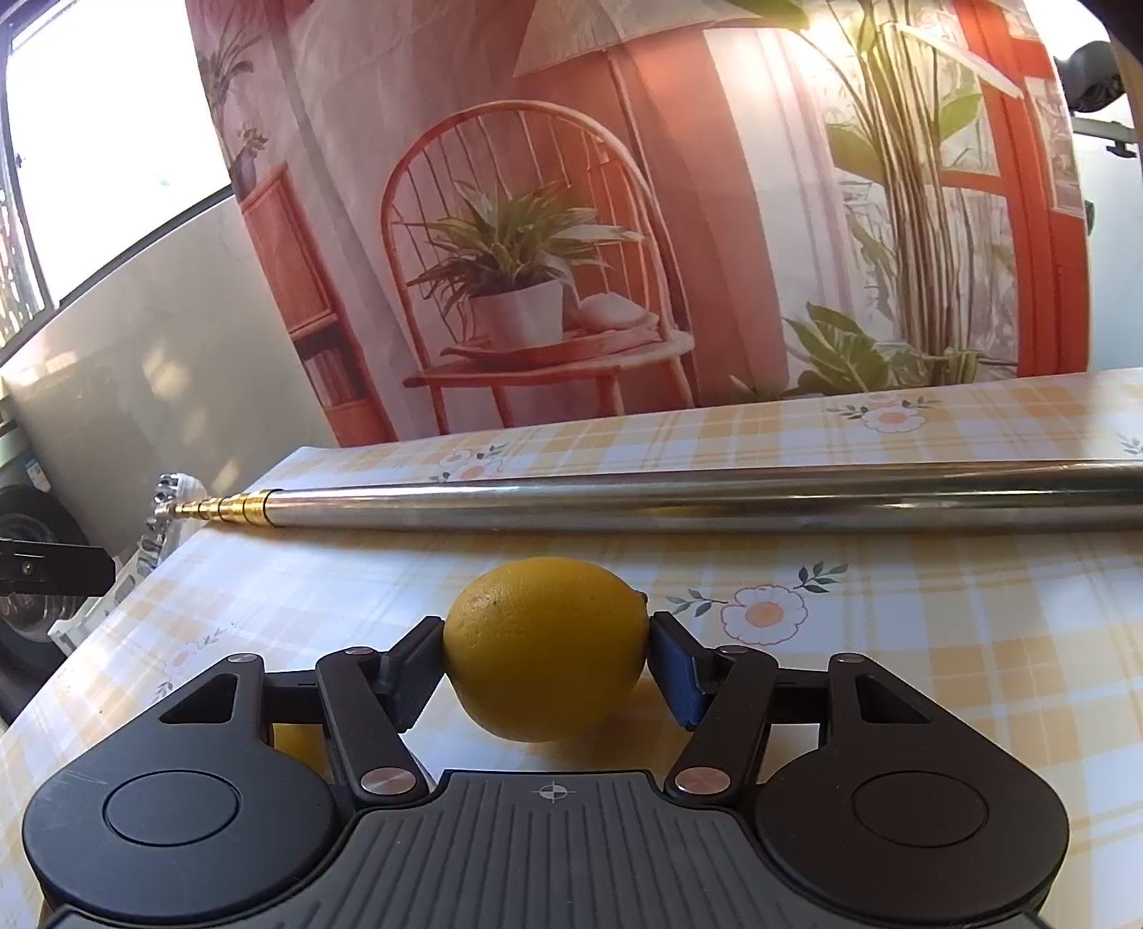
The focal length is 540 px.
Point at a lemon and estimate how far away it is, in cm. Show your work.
Position in the image: (545, 640)
Edge pixels: (444, 649), (644, 649)
Span in the image = 644 - 444 = 200 px
Actual span ~ 4.7 cm
Distance = focal length * actual span / span in the image = 540 * 4.7 / 200 = 12.7 cm
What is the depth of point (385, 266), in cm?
71.9
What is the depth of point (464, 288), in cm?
68.7
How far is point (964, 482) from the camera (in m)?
0.15
